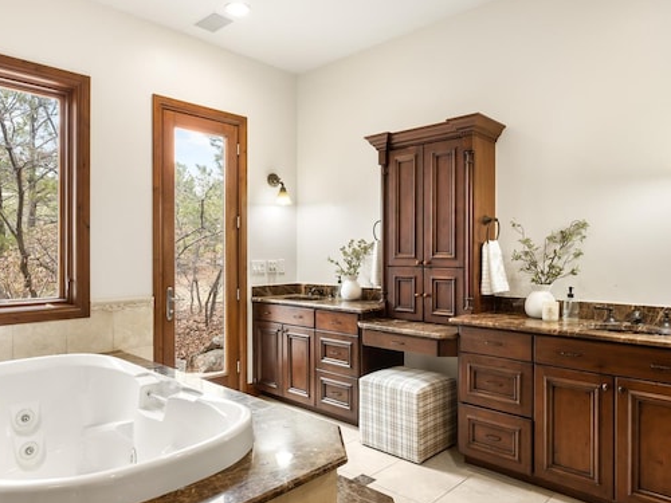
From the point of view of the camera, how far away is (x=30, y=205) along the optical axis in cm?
288

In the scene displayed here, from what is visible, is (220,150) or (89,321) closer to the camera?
(89,321)

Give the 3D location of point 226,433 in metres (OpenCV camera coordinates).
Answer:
(-0.35, 0.58, 1.48)

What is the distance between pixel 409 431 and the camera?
9.30 feet

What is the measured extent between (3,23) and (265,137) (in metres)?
2.06

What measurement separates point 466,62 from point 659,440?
2.57 meters

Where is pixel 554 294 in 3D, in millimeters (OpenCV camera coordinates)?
(1352, 266, 3023)

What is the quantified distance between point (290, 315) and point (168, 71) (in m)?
2.09

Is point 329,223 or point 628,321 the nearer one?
point 628,321

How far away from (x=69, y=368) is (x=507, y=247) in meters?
2.79

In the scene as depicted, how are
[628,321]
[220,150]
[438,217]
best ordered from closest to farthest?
[628,321] → [438,217] → [220,150]

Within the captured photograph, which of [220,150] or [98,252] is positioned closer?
[98,252]

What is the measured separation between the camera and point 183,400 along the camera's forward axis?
2.00 metres

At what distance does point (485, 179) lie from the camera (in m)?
3.19

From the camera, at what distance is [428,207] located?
3328 mm

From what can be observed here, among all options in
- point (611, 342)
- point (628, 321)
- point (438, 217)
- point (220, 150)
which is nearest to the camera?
point (611, 342)

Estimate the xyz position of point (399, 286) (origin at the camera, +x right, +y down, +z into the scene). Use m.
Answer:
(0.46, 0.25, 3.48)

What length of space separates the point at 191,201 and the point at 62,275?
1095mm

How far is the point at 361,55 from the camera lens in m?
4.07

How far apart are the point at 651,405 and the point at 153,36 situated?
12.3 ft

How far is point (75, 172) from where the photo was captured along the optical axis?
2.99 metres

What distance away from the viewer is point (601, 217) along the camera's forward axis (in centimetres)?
285

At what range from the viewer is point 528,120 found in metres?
3.15
